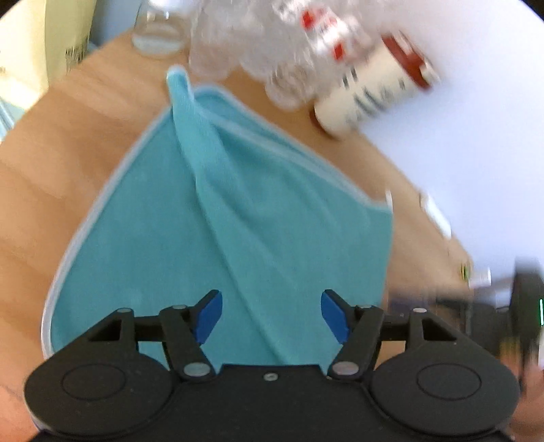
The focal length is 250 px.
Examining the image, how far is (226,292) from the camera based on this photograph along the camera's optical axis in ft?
0.696

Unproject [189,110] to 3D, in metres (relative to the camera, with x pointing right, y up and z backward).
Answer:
(-0.086, 0.125, -0.230)

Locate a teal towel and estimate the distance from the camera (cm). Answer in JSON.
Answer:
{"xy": [217, 217], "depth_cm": 22.4}

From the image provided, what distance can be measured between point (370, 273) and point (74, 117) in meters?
0.390

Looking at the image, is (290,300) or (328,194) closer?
(290,300)

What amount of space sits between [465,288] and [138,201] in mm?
760

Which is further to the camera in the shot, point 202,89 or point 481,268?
point 481,268

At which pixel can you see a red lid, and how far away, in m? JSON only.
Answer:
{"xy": [403, 60], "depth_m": 0.213}

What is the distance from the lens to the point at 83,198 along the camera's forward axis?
0.547ft

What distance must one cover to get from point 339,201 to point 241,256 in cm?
15.9

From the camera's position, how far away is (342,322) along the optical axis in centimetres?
10.1

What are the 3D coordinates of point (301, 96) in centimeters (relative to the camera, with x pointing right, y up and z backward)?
(3.9, 18.4, -30.9)

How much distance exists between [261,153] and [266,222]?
80mm

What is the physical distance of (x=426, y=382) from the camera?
0.048 meters

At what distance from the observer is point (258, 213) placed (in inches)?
9.69

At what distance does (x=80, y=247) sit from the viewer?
0.515 feet

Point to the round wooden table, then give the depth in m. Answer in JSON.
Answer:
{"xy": [68, 163], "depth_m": 0.163}

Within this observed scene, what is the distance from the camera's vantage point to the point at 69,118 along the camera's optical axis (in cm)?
16.8

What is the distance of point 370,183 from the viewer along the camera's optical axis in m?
0.377
